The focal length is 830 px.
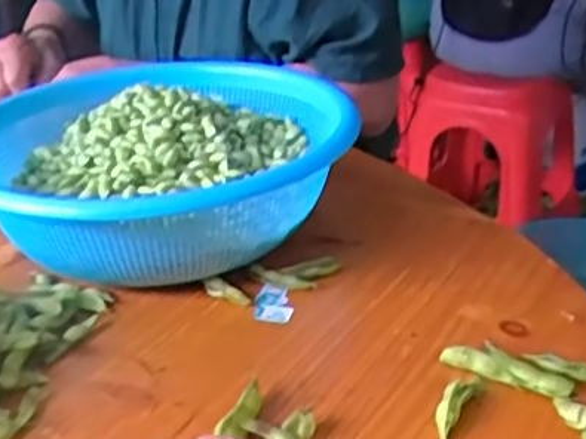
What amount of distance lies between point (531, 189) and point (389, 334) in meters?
1.819

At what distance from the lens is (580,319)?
1.683ft

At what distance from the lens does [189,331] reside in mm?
520

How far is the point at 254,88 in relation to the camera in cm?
69.2

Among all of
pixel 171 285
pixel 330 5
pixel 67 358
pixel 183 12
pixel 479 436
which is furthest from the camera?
pixel 183 12

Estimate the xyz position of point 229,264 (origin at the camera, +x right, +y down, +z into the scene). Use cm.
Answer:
(-4.2, 3.0, 54.4)

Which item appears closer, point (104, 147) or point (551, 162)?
point (104, 147)

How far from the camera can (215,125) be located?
61.1 centimetres

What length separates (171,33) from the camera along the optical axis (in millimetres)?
855

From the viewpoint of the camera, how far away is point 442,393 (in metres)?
0.449

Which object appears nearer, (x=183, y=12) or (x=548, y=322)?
(x=548, y=322)

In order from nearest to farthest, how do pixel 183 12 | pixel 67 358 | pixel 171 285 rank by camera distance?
pixel 67 358 < pixel 171 285 < pixel 183 12

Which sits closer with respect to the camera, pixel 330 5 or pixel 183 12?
pixel 330 5

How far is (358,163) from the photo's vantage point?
739 mm

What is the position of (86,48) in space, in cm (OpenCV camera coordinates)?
(-25.6, -21.3, 103.2)

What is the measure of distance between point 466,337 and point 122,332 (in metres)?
0.211

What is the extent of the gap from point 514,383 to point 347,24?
0.385m

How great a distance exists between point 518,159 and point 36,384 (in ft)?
5.624

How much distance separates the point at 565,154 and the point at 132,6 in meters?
1.574

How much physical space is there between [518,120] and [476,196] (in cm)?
58.7

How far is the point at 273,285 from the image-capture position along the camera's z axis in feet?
1.824

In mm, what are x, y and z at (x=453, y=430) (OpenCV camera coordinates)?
(81, 107, 424)

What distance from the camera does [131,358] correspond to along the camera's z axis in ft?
1.624
